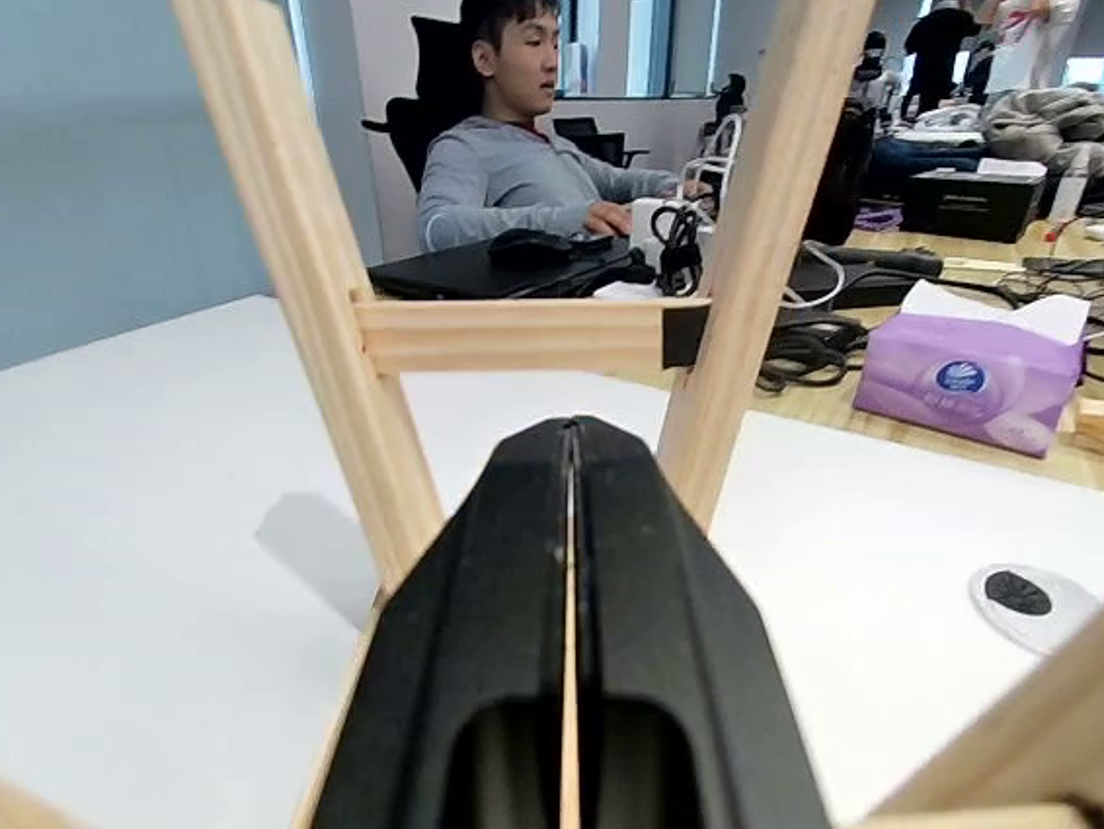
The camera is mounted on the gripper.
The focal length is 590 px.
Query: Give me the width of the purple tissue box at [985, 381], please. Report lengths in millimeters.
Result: 80mm, roughly.
